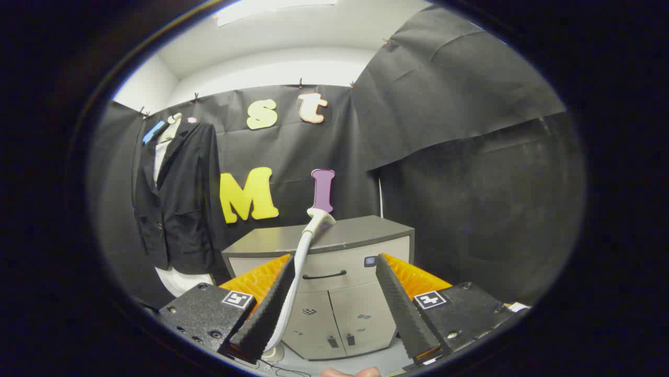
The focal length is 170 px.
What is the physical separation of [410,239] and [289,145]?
0.89 m

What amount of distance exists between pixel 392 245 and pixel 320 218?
0.24 m

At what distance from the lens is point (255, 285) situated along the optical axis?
3.45 inches

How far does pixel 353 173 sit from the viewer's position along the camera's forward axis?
108.4 centimetres

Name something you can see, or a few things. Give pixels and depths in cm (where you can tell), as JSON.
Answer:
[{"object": "grey cabinet", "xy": [335, 294], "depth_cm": 42.1}, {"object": "dark jacket", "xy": [175, 198]}, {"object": "garment steamer", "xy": [320, 219], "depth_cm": 53.0}]

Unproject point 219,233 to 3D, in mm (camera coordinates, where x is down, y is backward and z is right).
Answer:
(159, -437, -399)

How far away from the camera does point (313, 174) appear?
1030mm

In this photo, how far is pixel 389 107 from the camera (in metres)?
0.71

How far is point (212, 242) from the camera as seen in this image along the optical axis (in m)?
0.42

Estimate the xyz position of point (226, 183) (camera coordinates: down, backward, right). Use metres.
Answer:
(-0.053, -0.835, -0.668)

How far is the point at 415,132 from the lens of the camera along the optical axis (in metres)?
0.58

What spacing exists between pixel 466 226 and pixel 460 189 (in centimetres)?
15.2

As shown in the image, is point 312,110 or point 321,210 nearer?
point 321,210

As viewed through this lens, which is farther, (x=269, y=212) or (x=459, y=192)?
(x=269, y=212)

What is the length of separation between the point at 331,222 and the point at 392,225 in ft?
0.79

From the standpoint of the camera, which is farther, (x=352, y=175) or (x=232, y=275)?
(x=352, y=175)

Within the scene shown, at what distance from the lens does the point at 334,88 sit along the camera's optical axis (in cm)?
109.4

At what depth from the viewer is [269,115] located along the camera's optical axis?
0.94m
